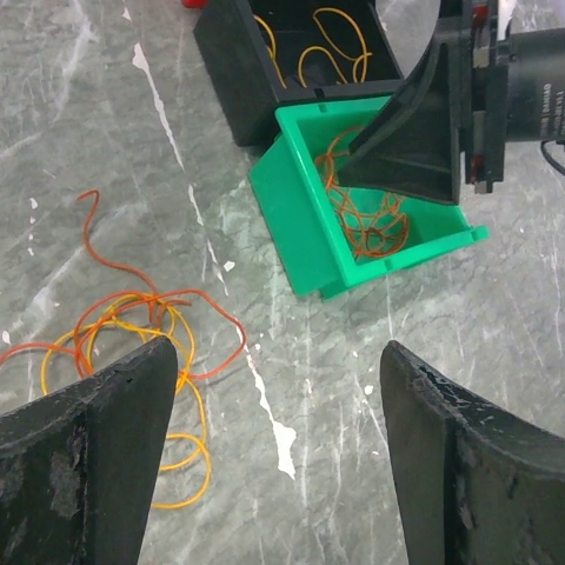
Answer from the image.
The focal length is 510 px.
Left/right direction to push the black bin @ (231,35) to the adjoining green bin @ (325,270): right.
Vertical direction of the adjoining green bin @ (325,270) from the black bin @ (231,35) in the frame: down
